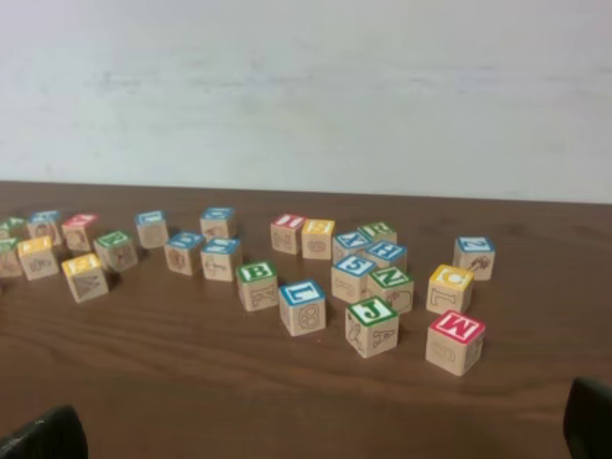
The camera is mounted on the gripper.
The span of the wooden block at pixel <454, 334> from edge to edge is 3.9 centimetres.
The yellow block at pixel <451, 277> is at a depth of 39.3 centimetres.
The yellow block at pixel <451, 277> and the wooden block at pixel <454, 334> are 7.4 centimetres apart.
